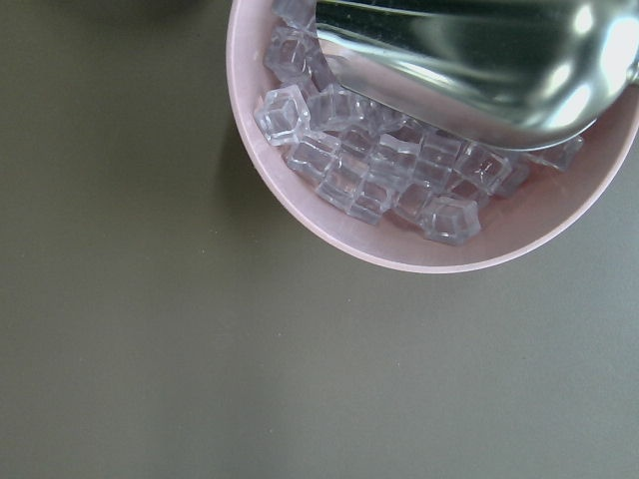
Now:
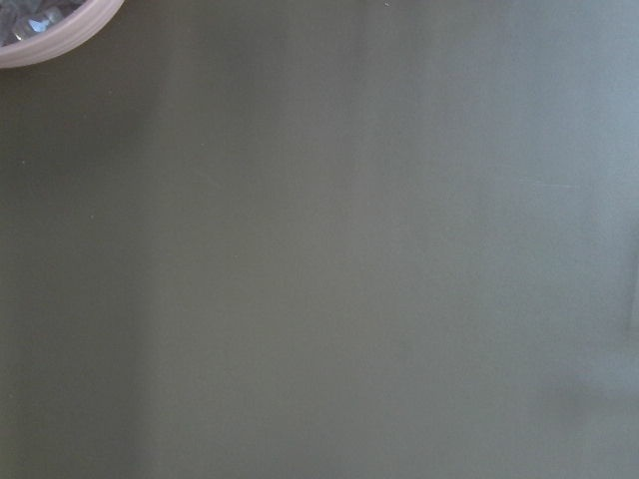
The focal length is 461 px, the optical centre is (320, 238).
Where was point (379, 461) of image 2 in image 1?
out of view
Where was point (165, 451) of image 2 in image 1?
out of view
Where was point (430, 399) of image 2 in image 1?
out of view
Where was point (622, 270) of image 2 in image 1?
out of view
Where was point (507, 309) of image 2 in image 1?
out of view
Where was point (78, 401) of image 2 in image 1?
out of view
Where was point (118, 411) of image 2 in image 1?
out of view
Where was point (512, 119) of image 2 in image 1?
out of view
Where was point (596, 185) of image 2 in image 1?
out of view
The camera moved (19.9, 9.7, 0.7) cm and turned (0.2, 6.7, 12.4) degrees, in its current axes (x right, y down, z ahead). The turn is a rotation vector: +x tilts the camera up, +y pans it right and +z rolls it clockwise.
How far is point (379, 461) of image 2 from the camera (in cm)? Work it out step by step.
Match in image 1: out of view, so can't triangulate
Estimated depth ≈ 37.1 cm
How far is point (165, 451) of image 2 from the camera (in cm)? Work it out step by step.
Match in image 1: out of view, so can't triangulate
Estimated depth ≈ 34.4 cm
